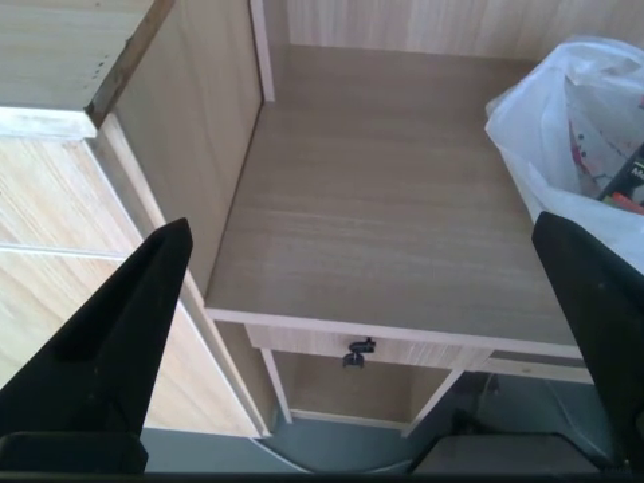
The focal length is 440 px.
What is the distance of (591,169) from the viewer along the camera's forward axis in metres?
0.550

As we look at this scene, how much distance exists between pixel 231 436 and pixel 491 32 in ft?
3.146

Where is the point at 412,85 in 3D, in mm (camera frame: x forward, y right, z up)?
(650, 130, 226)

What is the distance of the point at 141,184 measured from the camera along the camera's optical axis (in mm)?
298

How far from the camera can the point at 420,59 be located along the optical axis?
2.247 ft

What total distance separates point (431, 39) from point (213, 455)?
949mm

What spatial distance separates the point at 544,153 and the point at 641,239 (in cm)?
16.8

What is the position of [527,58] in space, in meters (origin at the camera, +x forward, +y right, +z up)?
(0.678, 0.311, 0.277)

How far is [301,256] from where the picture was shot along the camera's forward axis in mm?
478

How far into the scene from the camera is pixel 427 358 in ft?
1.766

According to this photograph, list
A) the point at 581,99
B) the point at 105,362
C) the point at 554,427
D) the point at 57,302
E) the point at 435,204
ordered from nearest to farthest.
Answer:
the point at 105,362, the point at 57,302, the point at 435,204, the point at 581,99, the point at 554,427

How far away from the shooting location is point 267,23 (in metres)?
0.539

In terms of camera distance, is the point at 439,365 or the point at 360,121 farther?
the point at 360,121

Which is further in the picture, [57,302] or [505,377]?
[505,377]

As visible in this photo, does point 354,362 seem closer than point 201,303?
No

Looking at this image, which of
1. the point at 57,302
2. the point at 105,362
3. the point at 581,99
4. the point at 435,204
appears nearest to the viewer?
the point at 105,362

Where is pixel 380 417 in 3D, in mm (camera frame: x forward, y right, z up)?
(953, 124, -382)

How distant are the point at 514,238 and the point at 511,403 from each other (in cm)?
73.0

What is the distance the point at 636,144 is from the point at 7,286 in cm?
72.8

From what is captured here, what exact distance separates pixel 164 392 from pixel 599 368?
2.372ft

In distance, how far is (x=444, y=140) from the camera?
586 mm

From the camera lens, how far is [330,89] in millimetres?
640

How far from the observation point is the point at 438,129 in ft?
1.961
